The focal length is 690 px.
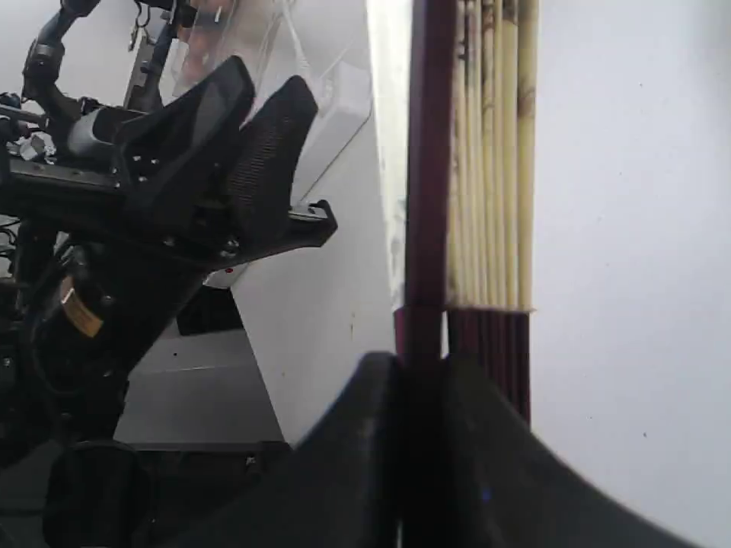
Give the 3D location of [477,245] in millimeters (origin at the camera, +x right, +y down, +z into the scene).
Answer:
(19, -5, 116)

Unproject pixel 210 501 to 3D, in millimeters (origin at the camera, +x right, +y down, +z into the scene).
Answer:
(-118, 175, 558)

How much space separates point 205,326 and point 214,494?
1.016 m

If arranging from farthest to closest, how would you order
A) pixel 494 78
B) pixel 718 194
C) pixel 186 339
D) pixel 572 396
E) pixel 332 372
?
pixel 186 339
pixel 332 372
pixel 572 396
pixel 718 194
pixel 494 78

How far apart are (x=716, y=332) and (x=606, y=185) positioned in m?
0.097

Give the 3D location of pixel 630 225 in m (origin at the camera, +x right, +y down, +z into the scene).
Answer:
(0.122, -0.022, 0.310)

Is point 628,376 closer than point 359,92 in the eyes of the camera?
Yes

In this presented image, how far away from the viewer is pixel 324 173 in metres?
0.709

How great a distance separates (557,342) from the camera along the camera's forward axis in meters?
0.341

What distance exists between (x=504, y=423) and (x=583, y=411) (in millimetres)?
246

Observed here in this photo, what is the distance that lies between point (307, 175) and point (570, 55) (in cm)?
38.3

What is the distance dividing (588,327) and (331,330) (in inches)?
12.43

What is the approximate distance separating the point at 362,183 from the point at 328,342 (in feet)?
0.469

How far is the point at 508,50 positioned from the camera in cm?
11.5

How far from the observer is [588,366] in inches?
12.55

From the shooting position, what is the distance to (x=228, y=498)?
1.845ft

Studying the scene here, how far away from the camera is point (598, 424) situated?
30.8 centimetres

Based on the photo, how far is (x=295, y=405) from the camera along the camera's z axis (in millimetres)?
647

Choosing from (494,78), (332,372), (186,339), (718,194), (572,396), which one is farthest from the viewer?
(186,339)

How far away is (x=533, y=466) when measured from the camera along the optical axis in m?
0.078

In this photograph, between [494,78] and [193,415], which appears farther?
[193,415]

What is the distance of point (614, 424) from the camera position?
29.9 centimetres
